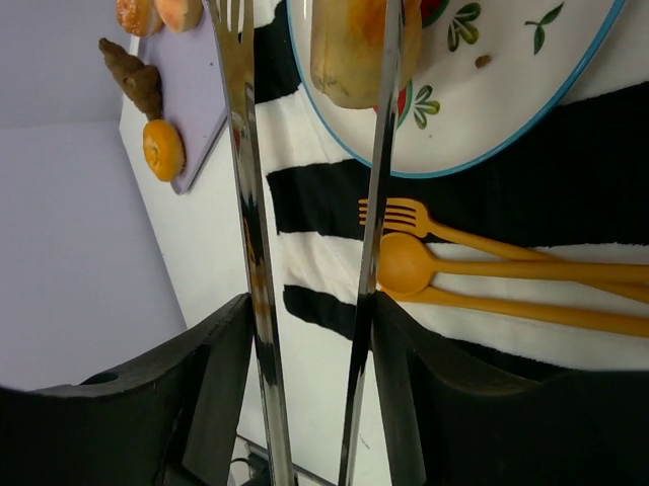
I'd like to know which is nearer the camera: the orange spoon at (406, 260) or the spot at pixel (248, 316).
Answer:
The spot at pixel (248, 316)
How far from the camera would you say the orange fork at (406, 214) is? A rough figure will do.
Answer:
24 centimeters
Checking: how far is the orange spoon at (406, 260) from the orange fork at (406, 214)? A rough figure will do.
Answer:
3 centimeters
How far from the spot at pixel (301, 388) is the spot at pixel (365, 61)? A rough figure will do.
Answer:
39 centimeters
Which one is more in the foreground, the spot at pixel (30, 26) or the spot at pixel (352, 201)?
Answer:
The spot at pixel (352, 201)
